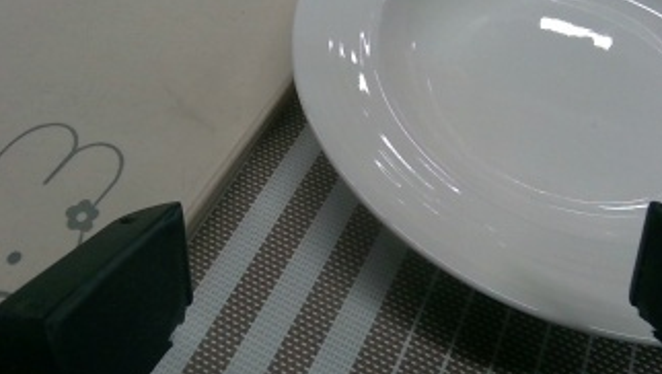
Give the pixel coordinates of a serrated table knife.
This photo doesn't show any serrated table knife.
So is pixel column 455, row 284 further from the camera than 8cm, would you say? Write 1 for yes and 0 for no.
1
